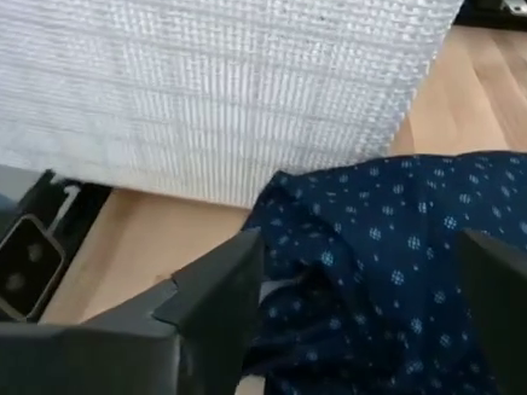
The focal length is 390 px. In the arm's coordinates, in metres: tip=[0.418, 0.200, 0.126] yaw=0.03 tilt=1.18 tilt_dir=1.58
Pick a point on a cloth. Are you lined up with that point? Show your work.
Cloth: pixel (366, 332)
Where the gripper would land if it went straight down: (342, 356)
Offset right in the picture ~ 0.008 m
Offset up in the picture ~ 0.005 m
Picture right, in the arm's axes = (cos(yaw), sin(yaw)) = (cos(0.03), sin(0.03)) = (1.000, 0.030)
Picture up, in the arm's axes = (-sin(yaw), cos(yaw)) = (-0.030, 1.000)
Move = offset right * picture right + offset up * picture up = 0.008 * (1.000, 0.030) + 0.005 * (-0.030, 1.000) = (0.008, 0.005) m
Goal = tip + move = (0.418, 0.200) + (0.008, 0.005) = (0.426, 0.205) m
Distance to move = sqrt(0.008**2 + 0.005**2) = 0.009 m
Lined up (within 0.02 m)? 0.009 < 0.02, so yes
